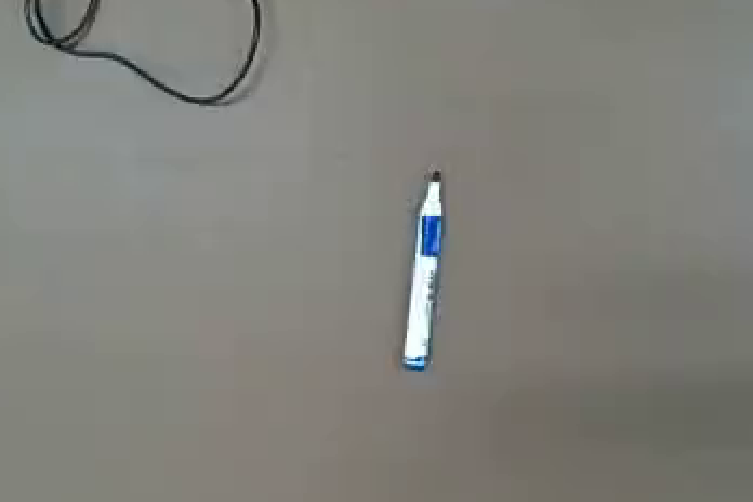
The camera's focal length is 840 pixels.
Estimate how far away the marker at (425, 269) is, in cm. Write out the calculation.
Physical span ≈ 13.4 cm
Opposite edges: (415, 368), (436, 175)
Apparent span = sqrt((436 - 415)^2 + (368 - 175)^2) = 194 px
Depth = focal length * physical span / apparent span = 840 * 13.4 / 194 = 58.0 cm
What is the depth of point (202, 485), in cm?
61.1
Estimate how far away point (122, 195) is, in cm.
59.4
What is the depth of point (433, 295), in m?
0.587
